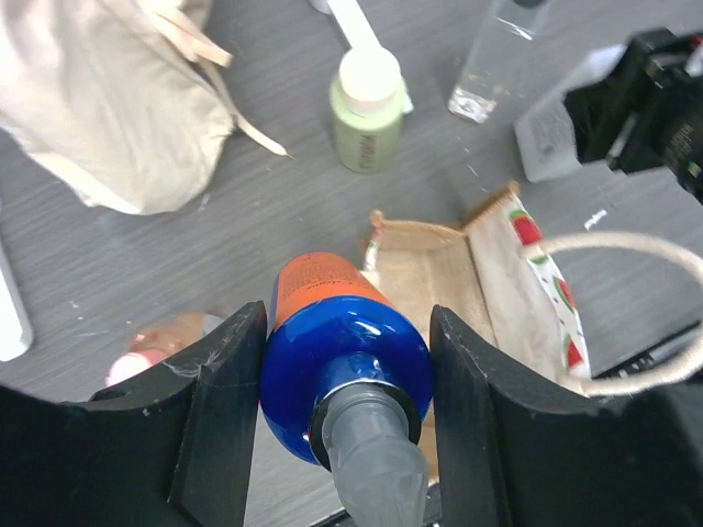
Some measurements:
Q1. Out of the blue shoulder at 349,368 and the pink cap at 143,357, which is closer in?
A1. Pretty sure it's the blue shoulder.

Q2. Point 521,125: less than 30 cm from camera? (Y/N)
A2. N

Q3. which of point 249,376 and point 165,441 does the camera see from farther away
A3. Looks like point 249,376.

